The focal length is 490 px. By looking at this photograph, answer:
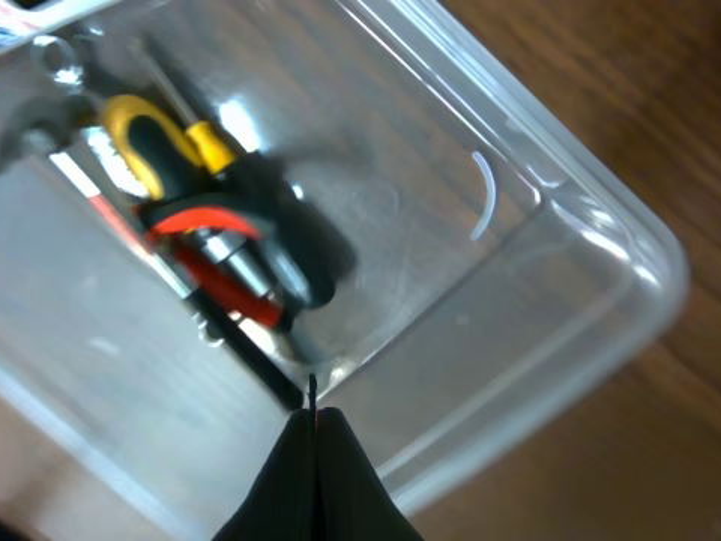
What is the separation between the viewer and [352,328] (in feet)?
0.82

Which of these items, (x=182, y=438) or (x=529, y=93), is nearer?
(x=529, y=93)

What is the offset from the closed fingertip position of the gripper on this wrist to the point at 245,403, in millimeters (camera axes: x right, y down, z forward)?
(-57, 42, 181)

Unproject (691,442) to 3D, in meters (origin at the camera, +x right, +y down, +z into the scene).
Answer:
(0.156, 0.081, 0.245)

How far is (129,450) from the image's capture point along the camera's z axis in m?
0.30

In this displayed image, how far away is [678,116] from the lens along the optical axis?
20.0 cm

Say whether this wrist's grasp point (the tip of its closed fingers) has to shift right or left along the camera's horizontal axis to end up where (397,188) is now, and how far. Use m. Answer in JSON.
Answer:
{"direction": "right", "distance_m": 0.025}

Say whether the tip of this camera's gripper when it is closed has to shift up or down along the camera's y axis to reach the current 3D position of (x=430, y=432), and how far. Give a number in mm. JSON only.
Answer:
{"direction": "down", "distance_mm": 52}

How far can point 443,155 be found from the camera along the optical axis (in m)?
0.21

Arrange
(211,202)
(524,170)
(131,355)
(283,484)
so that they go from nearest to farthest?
(283,484) < (211,202) < (524,170) < (131,355)

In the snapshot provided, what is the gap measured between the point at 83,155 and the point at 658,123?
26.2 cm

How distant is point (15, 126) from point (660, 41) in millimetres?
296

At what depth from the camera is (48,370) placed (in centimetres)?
29.0

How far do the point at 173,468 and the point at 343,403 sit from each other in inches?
5.02

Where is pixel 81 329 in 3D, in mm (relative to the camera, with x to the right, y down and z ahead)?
(-166, 35, 275)

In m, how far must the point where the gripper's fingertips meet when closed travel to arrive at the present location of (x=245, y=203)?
0.13

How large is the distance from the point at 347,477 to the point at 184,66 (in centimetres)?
20.9

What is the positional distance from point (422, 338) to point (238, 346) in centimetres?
9.1

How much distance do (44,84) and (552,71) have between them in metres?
0.24

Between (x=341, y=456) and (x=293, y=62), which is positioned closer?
(x=341, y=456)

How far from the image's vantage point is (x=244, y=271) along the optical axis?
0.22 m

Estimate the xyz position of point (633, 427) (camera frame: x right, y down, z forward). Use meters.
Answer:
(0.130, 0.076, 0.247)

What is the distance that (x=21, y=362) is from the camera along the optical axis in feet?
0.95

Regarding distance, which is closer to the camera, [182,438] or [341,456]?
[341,456]

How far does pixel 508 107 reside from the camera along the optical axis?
20.6 centimetres

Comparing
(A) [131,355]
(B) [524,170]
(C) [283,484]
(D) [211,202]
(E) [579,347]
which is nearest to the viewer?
(C) [283,484]

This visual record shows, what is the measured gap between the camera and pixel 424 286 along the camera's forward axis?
23.7 cm
